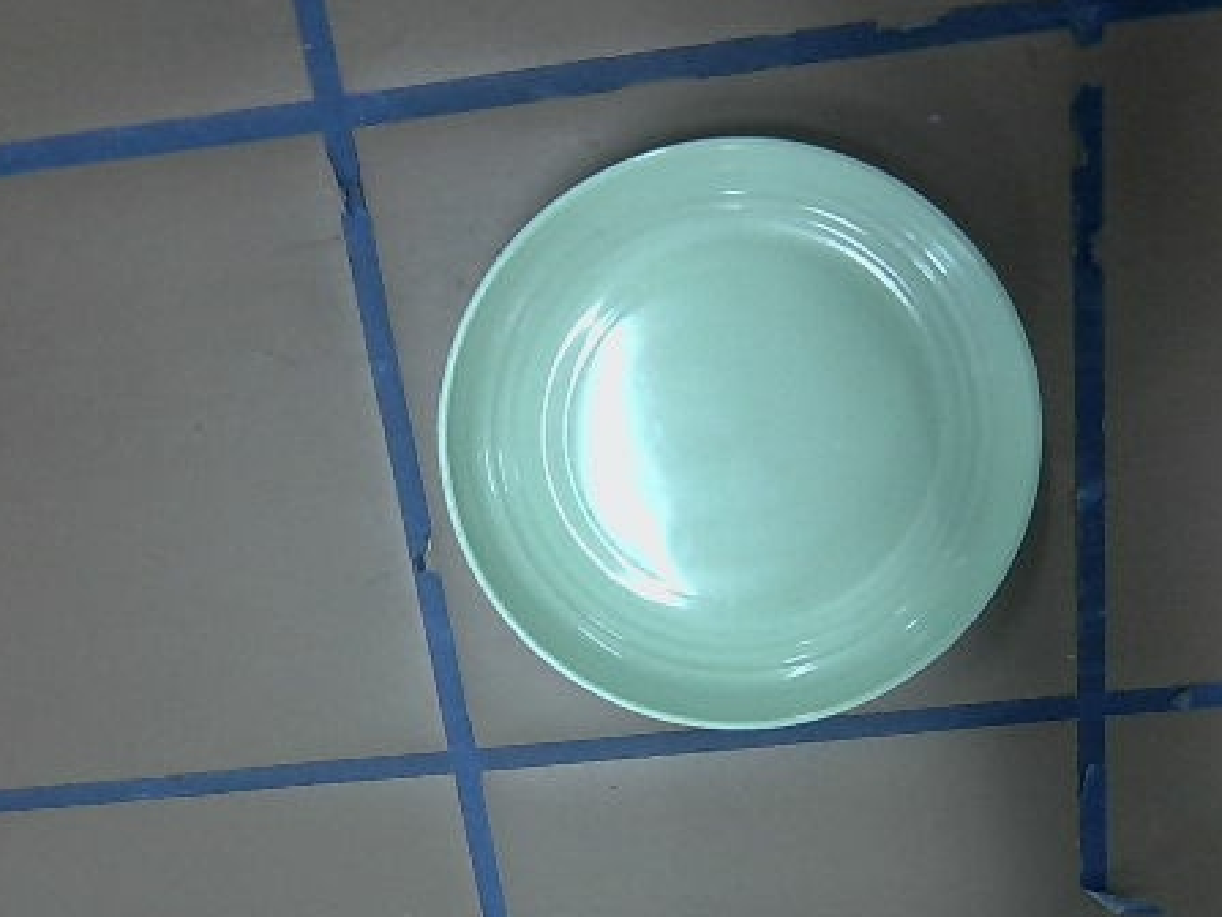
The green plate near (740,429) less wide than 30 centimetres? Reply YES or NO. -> YES
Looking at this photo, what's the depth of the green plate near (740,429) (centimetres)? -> Somewhere near 43.8 centimetres.
